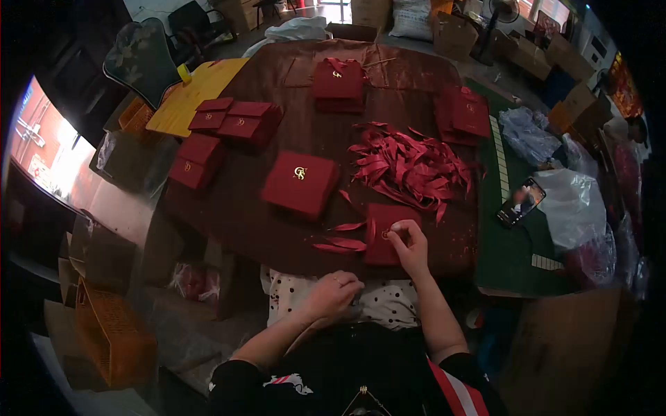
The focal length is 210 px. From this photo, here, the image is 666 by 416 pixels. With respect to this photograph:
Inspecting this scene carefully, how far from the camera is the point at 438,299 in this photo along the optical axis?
379 mm

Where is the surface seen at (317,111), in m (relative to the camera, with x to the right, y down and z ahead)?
(-0.047, -0.312, 0.629)

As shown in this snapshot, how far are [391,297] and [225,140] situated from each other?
0.634m

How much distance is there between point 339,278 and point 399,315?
0.217 m

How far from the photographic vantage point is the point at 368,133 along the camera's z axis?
1.900 feet

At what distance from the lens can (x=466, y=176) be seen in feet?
1.696

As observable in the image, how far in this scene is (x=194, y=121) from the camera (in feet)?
1.904

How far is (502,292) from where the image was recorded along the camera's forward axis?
39.6cm

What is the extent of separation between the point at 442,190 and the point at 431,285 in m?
0.245

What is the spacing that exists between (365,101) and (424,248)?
1.689ft

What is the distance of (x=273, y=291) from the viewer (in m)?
0.552

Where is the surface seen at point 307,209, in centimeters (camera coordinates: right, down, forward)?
(-5.6, 0.2, 48.4)

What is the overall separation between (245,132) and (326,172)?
274 millimetres

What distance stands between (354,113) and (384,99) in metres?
0.144

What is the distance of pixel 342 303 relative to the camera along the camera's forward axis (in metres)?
0.414

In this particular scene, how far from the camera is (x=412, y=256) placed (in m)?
0.410

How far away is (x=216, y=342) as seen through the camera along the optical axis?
2.742ft

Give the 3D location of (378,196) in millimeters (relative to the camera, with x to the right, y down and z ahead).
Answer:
(112, -31, 514)
